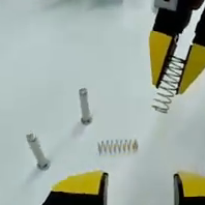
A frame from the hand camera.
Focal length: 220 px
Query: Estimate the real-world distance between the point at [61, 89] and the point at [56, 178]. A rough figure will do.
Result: roughly 18 centimetres
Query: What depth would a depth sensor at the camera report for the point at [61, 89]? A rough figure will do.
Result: roughly 40 centimetres
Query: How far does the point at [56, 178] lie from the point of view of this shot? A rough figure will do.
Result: roughly 26 centimetres
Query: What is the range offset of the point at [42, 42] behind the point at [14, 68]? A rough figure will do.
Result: roughly 9 centimetres
